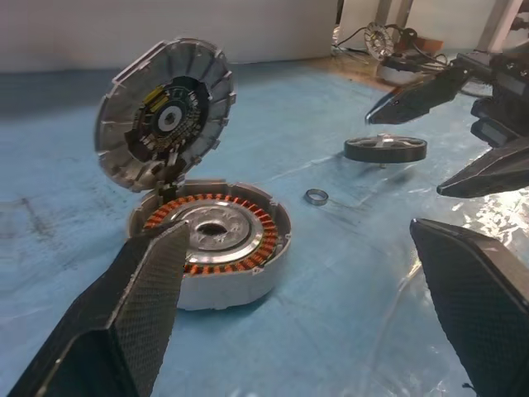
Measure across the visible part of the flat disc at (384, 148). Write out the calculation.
Real size: about 7.9 cm
Opposite edges: (344, 148), (426, 148)
Size in pixels = 426 - 344 = 82 px
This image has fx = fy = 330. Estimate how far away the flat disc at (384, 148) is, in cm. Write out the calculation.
Depth = focal length * real size / size in pixels = 330 * 7.9 / 82 = 31.8 cm
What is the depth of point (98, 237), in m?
0.21
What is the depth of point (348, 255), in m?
0.22
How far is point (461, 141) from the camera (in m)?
0.44
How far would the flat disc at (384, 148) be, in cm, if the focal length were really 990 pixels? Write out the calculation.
Depth = focal length * real size / size in pixels = 990 * 7.9 / 82 = 95.4 cm
